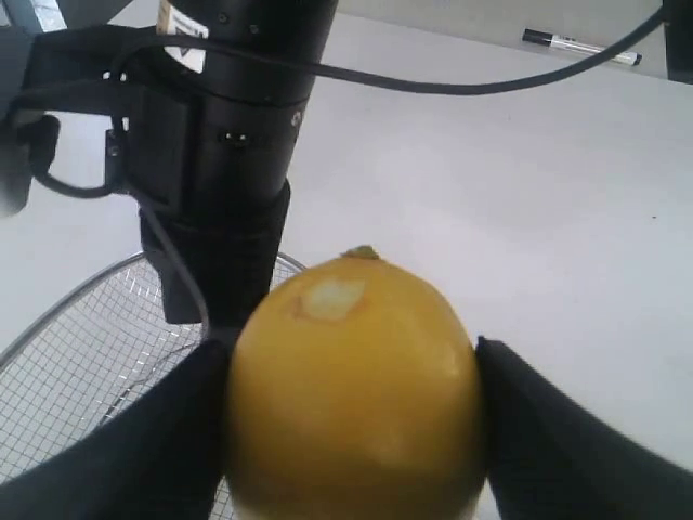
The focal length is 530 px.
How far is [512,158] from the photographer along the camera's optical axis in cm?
51.6

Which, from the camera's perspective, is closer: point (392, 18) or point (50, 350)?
point (50, 350)

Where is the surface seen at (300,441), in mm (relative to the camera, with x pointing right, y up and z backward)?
(-7, -33, -87)

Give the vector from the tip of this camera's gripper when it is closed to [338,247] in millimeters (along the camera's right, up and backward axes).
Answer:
(-7, 22, -324)

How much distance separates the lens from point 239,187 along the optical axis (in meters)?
0.214

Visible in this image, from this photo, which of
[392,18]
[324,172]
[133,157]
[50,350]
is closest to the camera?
[133,157]

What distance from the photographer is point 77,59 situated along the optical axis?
0.201 metres

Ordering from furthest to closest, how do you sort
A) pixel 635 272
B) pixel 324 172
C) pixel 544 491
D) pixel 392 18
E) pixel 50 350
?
pixel 392 18
pixel 324 172
pixel 635 272
pixel 50 350
pixel 544 491

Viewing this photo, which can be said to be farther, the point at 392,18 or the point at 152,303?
the point at 392,18

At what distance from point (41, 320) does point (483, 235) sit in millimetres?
329

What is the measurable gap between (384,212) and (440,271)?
76 millimetres

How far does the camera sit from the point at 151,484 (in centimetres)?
7.3

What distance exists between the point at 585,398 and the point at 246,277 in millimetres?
258

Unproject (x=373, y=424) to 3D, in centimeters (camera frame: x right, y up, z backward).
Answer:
(0.5, -3.1, -8.7)

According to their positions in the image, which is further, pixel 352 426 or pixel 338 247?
pixel 338 247

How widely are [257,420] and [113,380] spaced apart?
0.979ft

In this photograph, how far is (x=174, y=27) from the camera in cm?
18.6

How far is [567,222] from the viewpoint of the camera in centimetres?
46.3

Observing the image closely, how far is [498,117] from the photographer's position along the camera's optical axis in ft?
1.823

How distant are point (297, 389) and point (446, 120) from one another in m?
0.499

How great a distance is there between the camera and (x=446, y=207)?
47.4cm

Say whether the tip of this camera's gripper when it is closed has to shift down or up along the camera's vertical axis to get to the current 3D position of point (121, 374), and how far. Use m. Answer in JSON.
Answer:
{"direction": "down", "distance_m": 0.059}

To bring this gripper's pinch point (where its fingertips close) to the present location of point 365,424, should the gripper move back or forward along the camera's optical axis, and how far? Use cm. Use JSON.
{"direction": "back", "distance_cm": 3.3}

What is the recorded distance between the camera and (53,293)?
40.6 cm

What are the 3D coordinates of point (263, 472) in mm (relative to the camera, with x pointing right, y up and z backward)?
(-13, -39, -89)

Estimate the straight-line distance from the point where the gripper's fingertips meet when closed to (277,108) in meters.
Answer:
0.116

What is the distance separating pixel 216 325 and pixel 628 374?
29.0 cm
